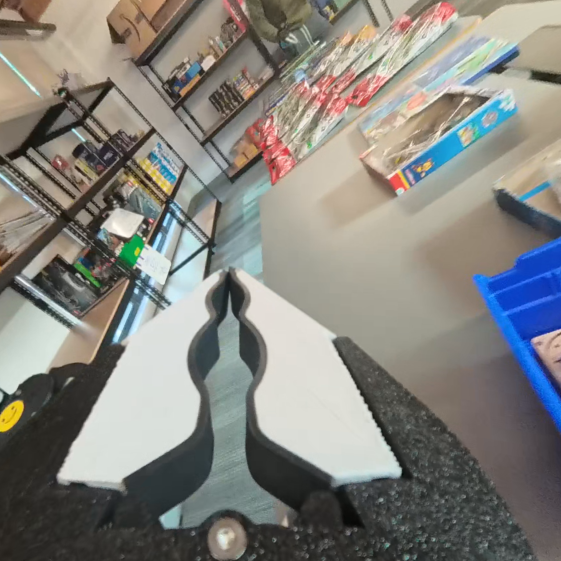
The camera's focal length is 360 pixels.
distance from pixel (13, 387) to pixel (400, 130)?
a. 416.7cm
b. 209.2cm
b.
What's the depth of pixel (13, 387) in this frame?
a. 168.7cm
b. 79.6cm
a.
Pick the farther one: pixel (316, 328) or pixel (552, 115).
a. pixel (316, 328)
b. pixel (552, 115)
b.
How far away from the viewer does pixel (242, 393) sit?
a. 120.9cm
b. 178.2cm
b.
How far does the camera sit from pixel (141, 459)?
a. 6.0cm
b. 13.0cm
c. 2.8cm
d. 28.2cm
a.
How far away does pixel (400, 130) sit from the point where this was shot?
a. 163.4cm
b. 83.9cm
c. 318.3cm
b.
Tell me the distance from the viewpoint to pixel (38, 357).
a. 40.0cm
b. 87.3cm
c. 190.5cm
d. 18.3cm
c.
